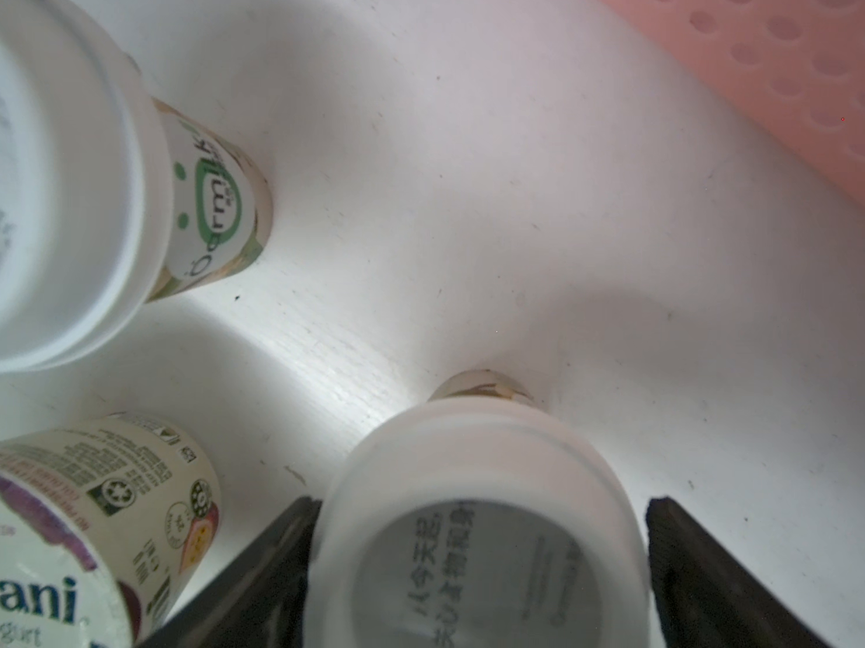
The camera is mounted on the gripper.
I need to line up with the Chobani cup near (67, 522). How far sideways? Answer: Something like 99 mm to the left.
